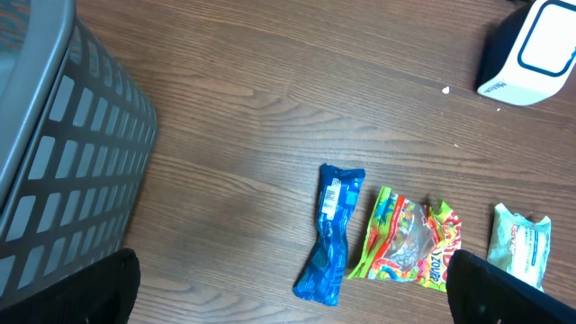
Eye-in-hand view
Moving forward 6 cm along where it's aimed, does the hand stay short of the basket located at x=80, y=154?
yes

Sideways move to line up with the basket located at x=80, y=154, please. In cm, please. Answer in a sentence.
Seen from the wrist camera, the basket located at x=80, y=154 is offset from the fingertips by 16 cm to the left.

